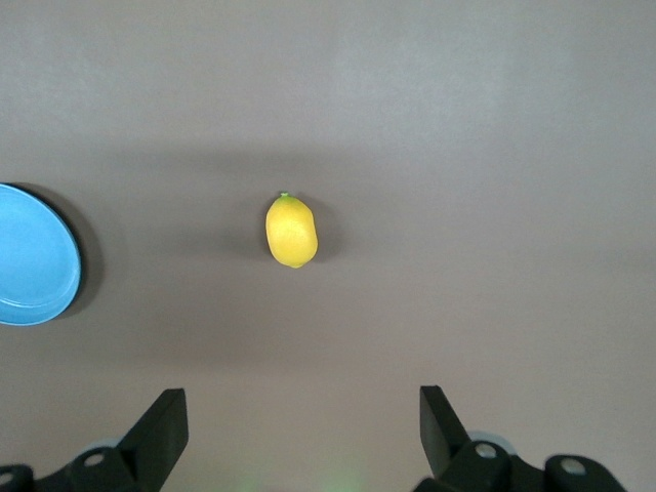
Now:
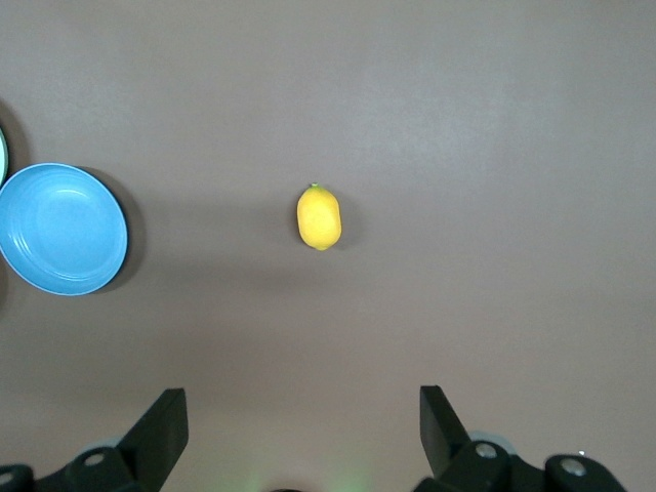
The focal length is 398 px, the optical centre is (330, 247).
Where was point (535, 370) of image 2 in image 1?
[537, 380]
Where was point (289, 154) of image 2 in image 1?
[254, 158]
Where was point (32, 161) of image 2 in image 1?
out of view
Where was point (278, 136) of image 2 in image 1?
[240, 138]
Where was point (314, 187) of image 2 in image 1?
[283, 197]
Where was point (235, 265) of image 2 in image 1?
[203, 284]
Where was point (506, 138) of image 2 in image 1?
[505, 130]
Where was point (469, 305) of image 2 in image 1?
[465, 316]
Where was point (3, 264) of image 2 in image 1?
out of view
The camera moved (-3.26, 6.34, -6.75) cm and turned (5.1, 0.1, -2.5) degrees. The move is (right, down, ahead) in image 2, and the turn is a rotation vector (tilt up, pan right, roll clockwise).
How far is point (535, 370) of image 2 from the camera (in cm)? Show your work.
In image 1: (537, 380)
Lens distortion: small
With the camera's turn undone = (537, 380) rotated by (-5.1, -0.1, 2.5) degrees = (537, 430)
Parallax in y = 430 − 370 = 60 px
Pixels from centre = 430 − 247 = 183 px
Depth = (focal length × move down − pixels from centre × move ahead) ÷ parallax = (398 × 6.34 − 183 × (-6.75)) ÷ 60 = (2523.32 − (-1235.25)) ÷ 60 = 3758.57 ÷ 60 = 62.6 cm
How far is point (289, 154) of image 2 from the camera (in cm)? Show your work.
In image 1: (254, 158)
Lens distortion: small
With the camera's turn undone = (254, 158) rotated by (-5.1, -0.1, 2.5) degrees = (258, 191)
Parallax in y = 191 − 154 = 37 px
Pixels from centre = 191 − 247 = -56 px
Depth = (focal length × move down − pixels from centre × move ahead) ÷ parallax = (398 × 6.34 − (-56) × (-6.75)) ÷ 37 = (2523.32 − 378) ÷ 37 = 2145.32 ÷ 37 = 58.0 cm
